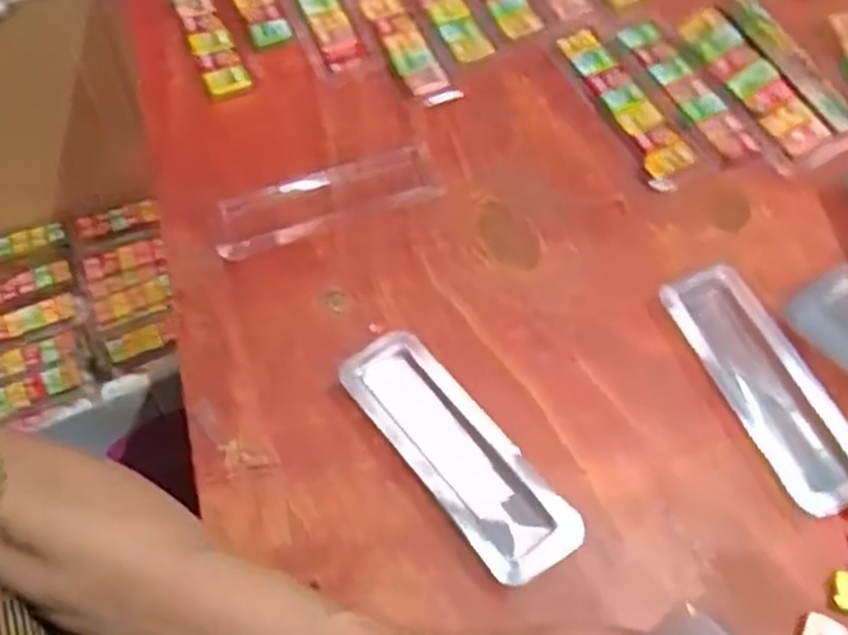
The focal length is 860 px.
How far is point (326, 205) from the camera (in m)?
0.50
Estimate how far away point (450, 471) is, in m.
0.42
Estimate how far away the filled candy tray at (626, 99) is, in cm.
52.5
